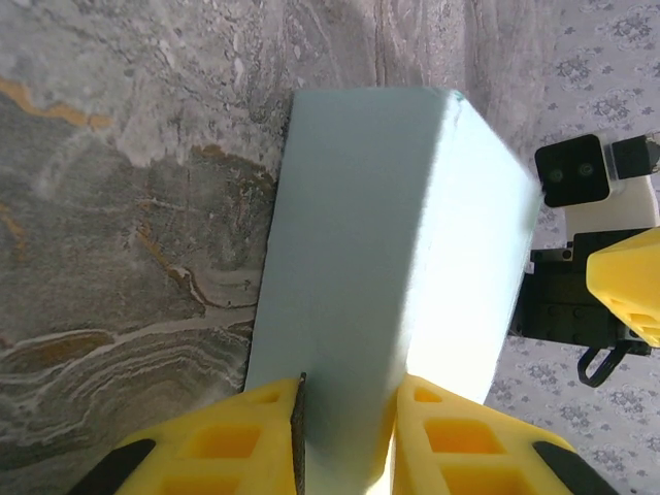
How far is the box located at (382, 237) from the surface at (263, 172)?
3.4 cm
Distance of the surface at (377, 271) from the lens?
8.1 cm
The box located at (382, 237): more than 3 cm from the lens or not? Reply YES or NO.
YES
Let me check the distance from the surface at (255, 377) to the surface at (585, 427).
77.8 cm
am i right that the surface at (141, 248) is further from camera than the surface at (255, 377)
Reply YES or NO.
NO
